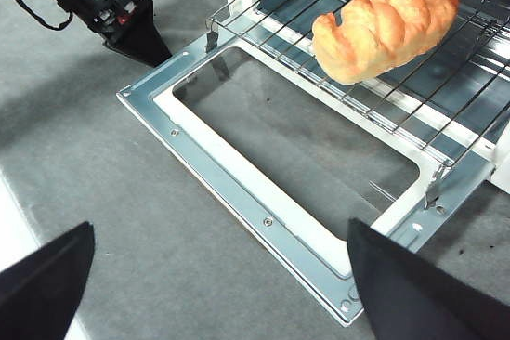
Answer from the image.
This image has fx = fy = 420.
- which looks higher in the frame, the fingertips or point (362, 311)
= the fingertips
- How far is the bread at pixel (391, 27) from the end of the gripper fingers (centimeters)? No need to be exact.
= 24
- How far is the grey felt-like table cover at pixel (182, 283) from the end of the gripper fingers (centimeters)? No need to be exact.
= 24
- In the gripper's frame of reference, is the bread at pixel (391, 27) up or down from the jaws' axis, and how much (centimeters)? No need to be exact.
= up by 3
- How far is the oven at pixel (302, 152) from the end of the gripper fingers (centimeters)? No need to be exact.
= 28
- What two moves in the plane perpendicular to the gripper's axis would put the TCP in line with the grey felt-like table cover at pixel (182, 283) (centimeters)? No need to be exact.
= left by 3; down by 16
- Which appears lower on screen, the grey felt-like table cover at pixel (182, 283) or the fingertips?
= the grey felt-like table cover at pixel (182, 283)
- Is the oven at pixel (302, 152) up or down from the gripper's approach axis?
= down
